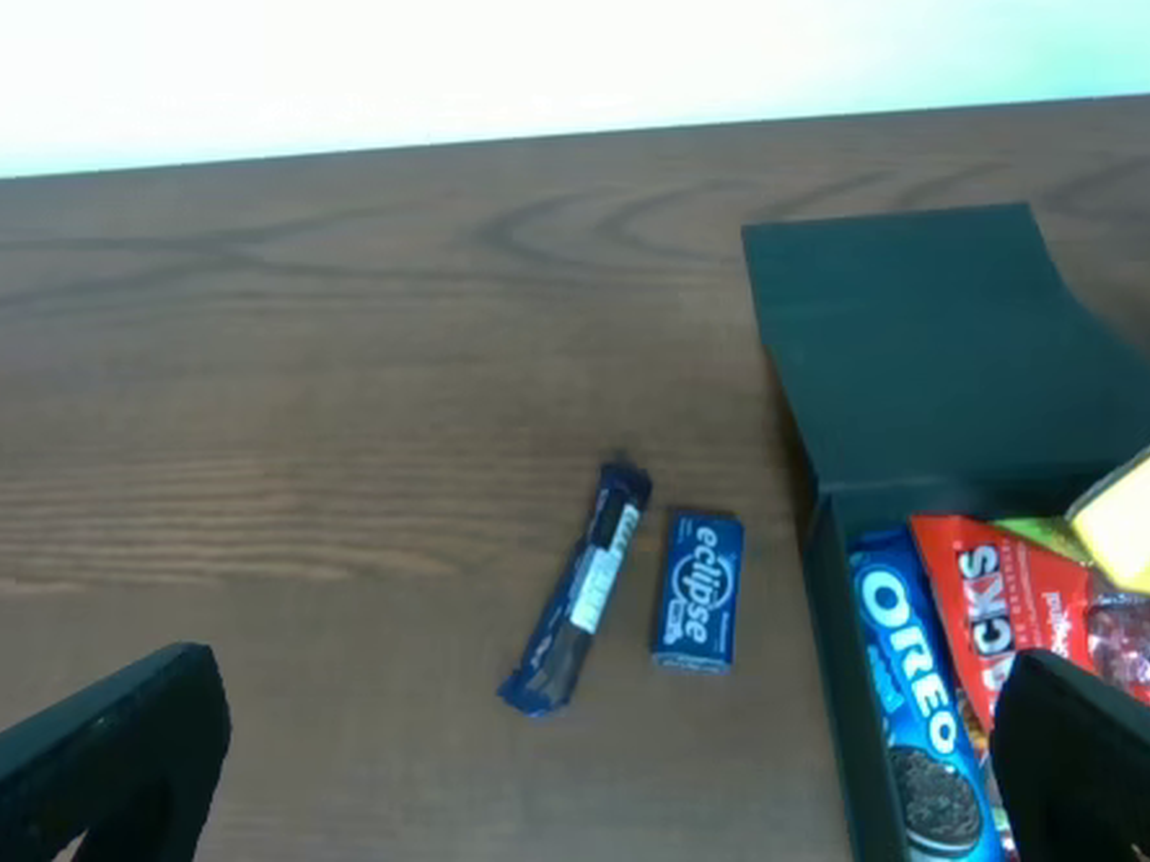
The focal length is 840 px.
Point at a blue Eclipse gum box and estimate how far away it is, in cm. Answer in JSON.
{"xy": [708, 534], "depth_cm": 44.9}
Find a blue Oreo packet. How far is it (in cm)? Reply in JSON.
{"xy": [949, 827], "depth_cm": 35.1}
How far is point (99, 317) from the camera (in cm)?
59.3
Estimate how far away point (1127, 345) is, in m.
0.481
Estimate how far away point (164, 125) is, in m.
0.666
